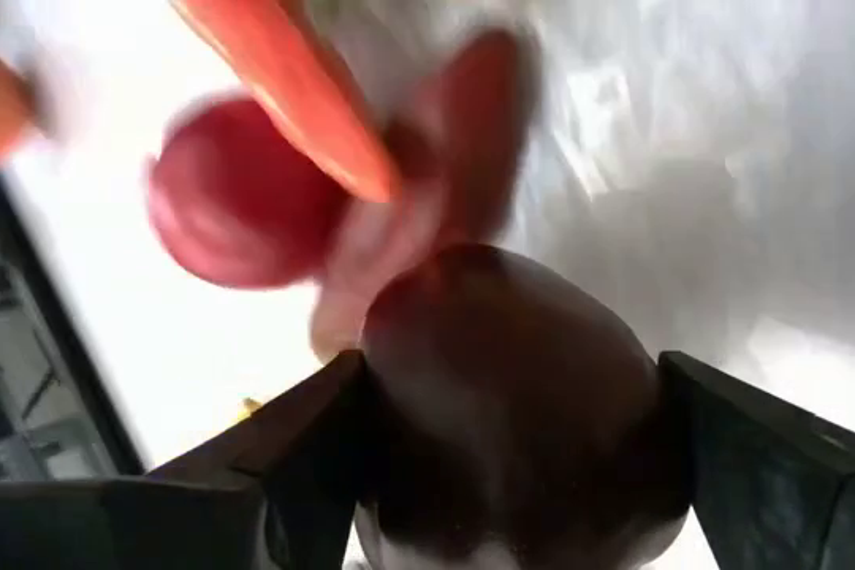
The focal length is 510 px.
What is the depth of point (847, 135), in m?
0.110
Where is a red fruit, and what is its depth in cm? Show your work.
Location: (246, 203)
Edges: (169, 135), (308, 274)
Span in pixels = sqrt((308 - 169)^2 + (274 - 135)^2) = 197 px
Physical span ≈ 5.9 cm
Distance from the camera = focal length * physical span / span in pixels = 510 * 5.9 / 197 = 15.3 cm
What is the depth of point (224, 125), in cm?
15.4
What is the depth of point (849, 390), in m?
0.123
